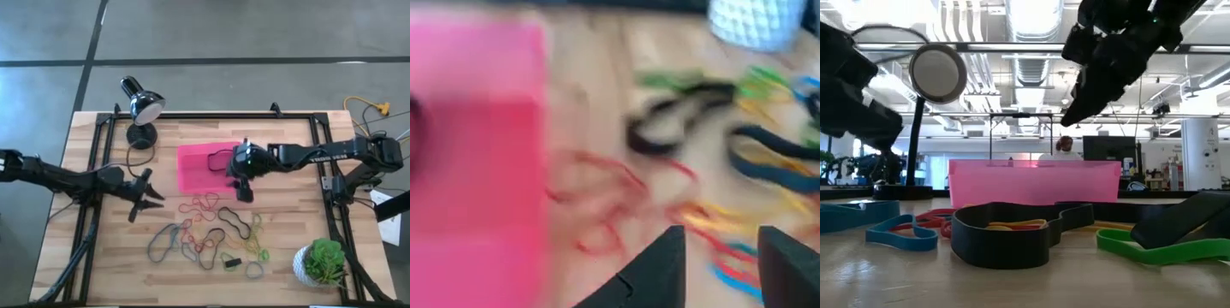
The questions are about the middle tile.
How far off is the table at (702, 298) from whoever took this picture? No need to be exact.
The depth is 20 centimetres.
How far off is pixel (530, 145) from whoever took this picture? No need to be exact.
The depth is 32 centimetres.
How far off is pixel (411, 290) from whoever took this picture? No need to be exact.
The depth is 21 centimetres.
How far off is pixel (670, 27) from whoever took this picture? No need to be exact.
The depth is 58 centimetres.
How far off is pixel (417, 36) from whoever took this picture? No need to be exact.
The depth is 36 centimetres.
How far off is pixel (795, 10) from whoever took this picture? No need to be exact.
The depth is 51 centimetres.
